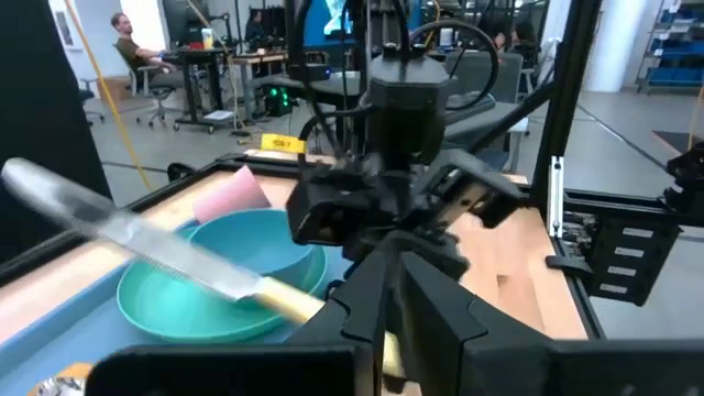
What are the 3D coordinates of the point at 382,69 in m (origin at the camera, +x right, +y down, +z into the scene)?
(0.021, -0.103, 0.276)

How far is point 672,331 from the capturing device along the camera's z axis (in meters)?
1.674

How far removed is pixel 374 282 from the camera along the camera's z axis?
0.272 feet

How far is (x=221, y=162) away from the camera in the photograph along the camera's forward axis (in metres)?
0.899

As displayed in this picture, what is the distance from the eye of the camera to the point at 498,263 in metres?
0.543

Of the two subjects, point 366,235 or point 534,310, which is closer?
point 366,235

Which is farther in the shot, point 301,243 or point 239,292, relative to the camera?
point 301,243

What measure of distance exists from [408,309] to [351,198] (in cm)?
16.2

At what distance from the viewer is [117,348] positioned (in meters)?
0.384

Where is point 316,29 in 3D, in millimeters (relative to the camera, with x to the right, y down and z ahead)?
(-139, -619, 1270)

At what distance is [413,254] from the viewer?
0.342 ft

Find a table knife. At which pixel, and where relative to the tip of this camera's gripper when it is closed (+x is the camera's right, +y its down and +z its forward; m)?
[143,248], offset (-0.103, 0.001, 0.045)

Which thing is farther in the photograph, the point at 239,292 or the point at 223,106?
the point at 223,106

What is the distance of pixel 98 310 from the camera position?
439 mm

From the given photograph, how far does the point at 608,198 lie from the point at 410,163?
0.632 meters

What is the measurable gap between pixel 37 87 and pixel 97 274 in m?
2.340

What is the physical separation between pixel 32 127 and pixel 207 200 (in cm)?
232.2

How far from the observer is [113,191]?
2.926m
